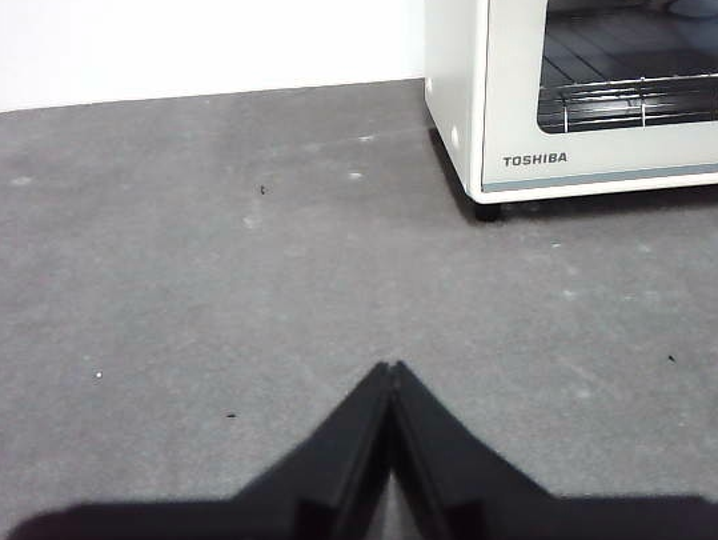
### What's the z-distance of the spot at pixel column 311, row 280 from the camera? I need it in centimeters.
37.5 centimetres.

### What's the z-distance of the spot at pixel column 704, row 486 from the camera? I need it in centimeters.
23.6 centimetres.

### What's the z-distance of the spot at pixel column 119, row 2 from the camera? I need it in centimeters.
63.9 centimetres.

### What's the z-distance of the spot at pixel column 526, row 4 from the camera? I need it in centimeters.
32.7 centimetres.

